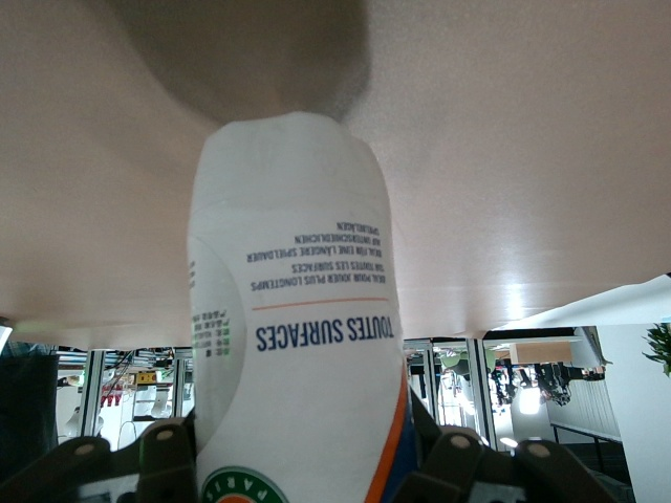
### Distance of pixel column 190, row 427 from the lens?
12 centimetres

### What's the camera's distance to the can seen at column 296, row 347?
11 centimetres

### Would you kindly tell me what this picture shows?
It shows an upside-down view of a dark gripper around a white printed cylindrical container by a pale surface, with a cluttered room behind.

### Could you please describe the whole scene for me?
The view is upside down, with a mostly white cylindrical container held between dark gripper fingers against a pale, smooth surface. Printed text and an orange stripe can be seen on the container. In the background there is an indoor space with metal frames, assorted equipment and a bit of green plant at the right.

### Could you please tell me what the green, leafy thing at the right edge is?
A plant.

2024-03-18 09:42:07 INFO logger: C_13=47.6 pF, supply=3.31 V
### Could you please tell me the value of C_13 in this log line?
The value of C_13 is 47.6 pF.

